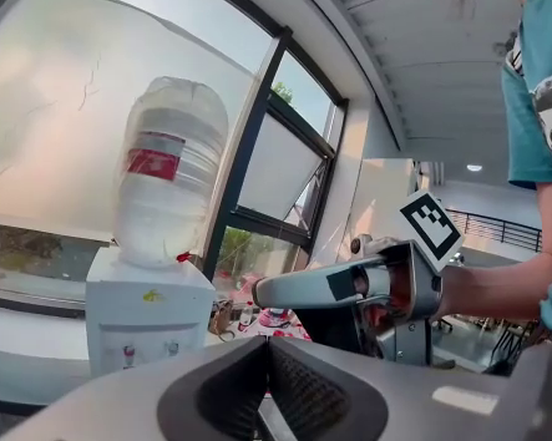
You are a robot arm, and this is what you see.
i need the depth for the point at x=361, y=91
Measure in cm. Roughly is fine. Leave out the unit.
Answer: 161
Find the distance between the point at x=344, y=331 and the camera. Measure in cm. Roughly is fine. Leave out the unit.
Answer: 16
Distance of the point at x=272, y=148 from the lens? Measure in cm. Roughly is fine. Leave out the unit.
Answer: 133
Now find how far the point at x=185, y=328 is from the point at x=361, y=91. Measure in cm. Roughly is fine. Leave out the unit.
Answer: 223
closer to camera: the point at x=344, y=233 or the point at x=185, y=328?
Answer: point at x=185, y=328
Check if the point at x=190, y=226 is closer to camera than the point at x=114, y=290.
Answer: No.
